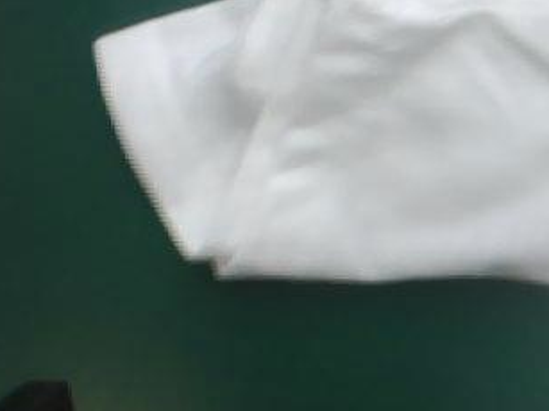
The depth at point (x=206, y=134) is 274 millimetres.
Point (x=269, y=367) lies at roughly 272 millimetres from the camera.
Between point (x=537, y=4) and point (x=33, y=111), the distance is 157 millimetres.
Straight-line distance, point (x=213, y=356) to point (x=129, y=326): 28 millimetres.
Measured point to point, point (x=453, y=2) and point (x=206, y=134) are 85 millimetres apart.
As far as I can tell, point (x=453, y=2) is 261 millimetres from the camera.
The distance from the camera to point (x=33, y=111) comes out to 283 millimetres.
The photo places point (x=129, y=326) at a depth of 279 millimetres.
